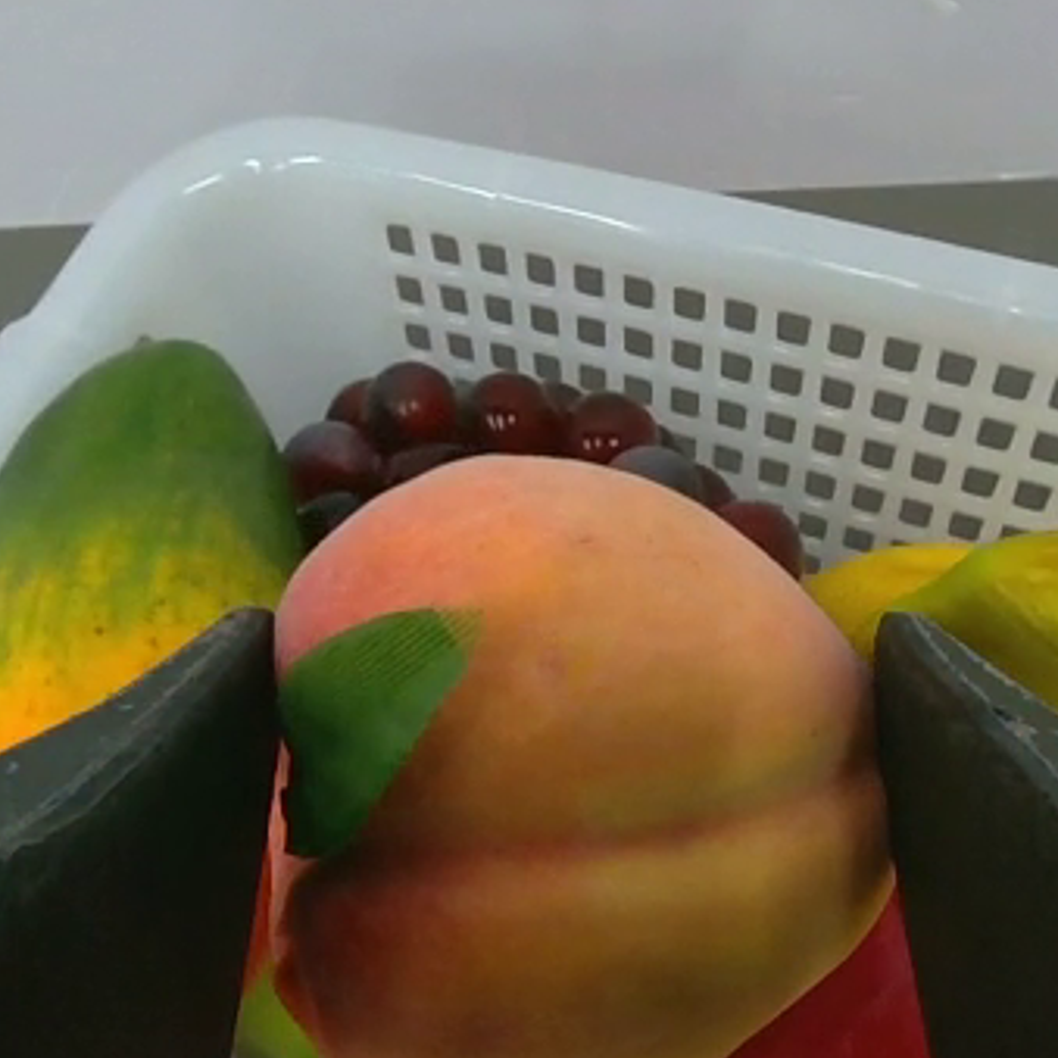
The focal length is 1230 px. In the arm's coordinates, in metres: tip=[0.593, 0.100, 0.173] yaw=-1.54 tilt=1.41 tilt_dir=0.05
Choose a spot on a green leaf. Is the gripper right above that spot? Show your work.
Green leaf: at (363, 694)
Going straight down, the gripper lands at: (586, 638)
Error right in the picture: about -0.018 m
Error up in the picture: about -0.018 m
Picture right, in the arm's axes = (cos(yaw), sin(yaw)) = (cos(-1.54), sin(-1.54)) = (0.031, -1.000)
Picture up, in the arm's axes = (-sin(yaw), cos(yaw)) = (1.000, 0.031)
Move = error right * picture right + error up * picture up = -0.018 * (0.031, -1.000) + (-0.018) * (1.000, 0.031) = (-0.019, 0.017) m
Target = tip + move = (0.593, 0.100) + (-0.019, 0.017) = (0.574, 0.117) m
Distance to move = sqrt((-0.019)^2 + 0.017^2) = 0.025 m
Lined up (within 0.02 m)? 0.025 >= 0.02, so no
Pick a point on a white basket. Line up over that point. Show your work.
White basket: at (891, 385)
Going straight down, the gripper lands at: (586, 638)
Error right in the picture: about 0.051 m
Error up in the picture: about 0.075 m
Picture right, in the arm's axes = (cos(yaw), sin(yaw)) = (cos(-1.54), sin(-1.54)) = (0.031, -1.000)
Picture up, in the arm's axes = (-sin(yaw), cos(yaw)) = (1.000, 0.031)
Move = error right * picture right + error up * picture up = 0.051 * (0.031, -1.000) + 0.075 * (1.000, 0.031) = (0.077, -0.049) m
Target = tip + move = (0.593, 0.100) + (0.077, -0.049) = (0.670, 0.051) m
Distance to move = sqrt(0.077^2 + (-0.049)^2) = 0.091 m
Lined up before moving (within 0.02 m)? 0.091 >= 0.02, so no
